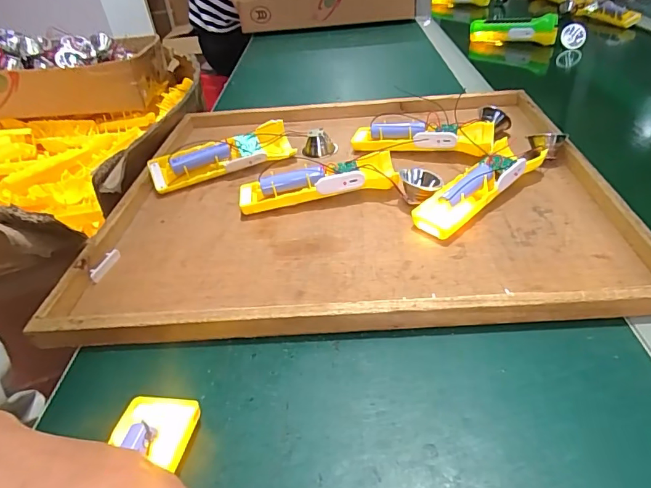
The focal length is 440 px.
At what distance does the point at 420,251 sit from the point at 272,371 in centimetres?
16.2

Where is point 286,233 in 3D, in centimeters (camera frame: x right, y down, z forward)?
(-3.7, -1.1, 42.8)

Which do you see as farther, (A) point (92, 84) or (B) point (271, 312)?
(A) point (92, 84)

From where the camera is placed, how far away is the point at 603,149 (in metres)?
1.135

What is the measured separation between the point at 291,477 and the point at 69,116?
0.710 meters

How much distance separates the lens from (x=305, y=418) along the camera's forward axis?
284mm

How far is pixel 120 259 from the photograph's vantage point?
425 millimetres

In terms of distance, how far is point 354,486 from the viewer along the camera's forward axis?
0.815 ft

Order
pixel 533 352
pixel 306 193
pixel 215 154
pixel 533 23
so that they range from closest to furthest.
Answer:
pixel 533 352 → pixel 306 193 → pixel 215 154 → pixel 533 23

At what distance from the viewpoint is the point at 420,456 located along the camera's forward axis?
0.256 meters

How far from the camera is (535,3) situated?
43.94 inches

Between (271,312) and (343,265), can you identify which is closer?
(271,312)

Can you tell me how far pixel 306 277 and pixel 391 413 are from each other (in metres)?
0.139

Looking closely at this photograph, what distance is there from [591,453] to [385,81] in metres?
0.720

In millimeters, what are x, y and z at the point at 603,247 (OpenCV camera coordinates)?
(232, 3, 355)

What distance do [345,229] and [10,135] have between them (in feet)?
1.896

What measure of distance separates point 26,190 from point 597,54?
110.8 centimetres

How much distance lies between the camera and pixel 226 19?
1444 mm

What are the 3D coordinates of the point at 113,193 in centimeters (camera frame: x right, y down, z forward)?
(-22.7, -5.4, 49.4)

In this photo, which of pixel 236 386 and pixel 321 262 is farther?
pixel 321 262

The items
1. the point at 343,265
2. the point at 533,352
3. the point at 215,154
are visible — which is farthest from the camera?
the point at 215,154

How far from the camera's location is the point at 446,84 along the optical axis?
76.8 cm

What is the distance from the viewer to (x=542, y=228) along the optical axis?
1.265 ft
